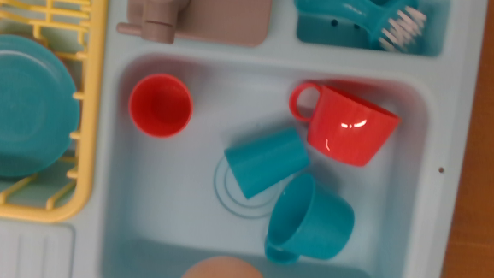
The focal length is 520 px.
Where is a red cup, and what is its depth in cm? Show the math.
Position in the image: (350, 127)
Edges: (289, 99), (381, 145)
Apparent size = √((381 - 289)² + (145 - 99)²) = 103 px
Real size ≈ 7.3 cm
Distance from the camera = focal length · real size / apparent size = 520 · 7.3 / 103 = 36.9 cm
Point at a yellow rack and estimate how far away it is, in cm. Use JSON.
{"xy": [55, 6], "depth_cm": 35.4}
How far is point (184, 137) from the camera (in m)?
0.39
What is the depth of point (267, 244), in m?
0.39
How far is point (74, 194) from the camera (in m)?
0.33
